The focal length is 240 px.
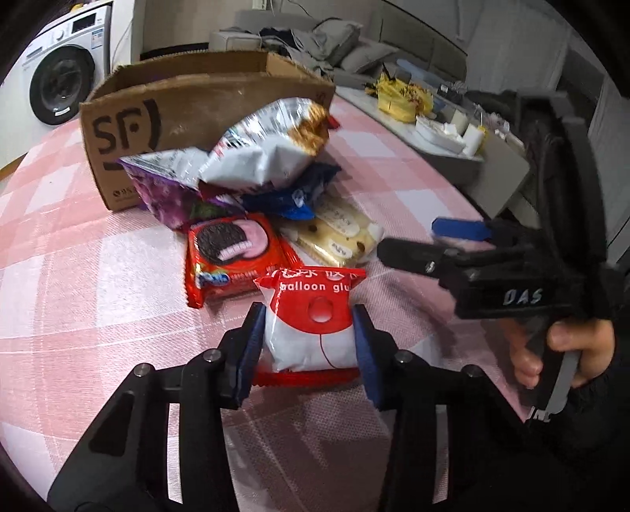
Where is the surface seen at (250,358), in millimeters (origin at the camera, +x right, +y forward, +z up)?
(-22, 84, -42)

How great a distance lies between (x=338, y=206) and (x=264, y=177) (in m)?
0.096

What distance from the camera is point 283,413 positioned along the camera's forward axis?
0.130m

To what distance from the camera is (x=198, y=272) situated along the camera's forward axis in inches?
5.81

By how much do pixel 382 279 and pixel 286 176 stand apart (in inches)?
4.96

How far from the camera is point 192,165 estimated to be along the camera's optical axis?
16.0 cm

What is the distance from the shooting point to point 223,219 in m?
0.179

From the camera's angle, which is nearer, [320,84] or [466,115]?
[320,84]

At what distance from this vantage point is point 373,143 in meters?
0.417

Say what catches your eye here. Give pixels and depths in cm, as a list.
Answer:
- cardboard box (189,110): 16.0 cm
- red cookie pack (232,260): 16.2 cm
- small red-and-white packet (311,315): 11.5 cm

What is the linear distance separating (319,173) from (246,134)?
0.277 feet

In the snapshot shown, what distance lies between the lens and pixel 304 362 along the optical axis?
100 mm

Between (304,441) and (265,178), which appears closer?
(304,441)

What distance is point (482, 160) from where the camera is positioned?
101.5 centimetres

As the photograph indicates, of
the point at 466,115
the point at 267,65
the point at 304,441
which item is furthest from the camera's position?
the point at 466,115

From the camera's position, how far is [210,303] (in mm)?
168

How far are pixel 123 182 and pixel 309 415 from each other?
0.249 m

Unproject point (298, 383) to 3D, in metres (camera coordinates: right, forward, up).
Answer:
(-0.005, 0.101, -0.063)
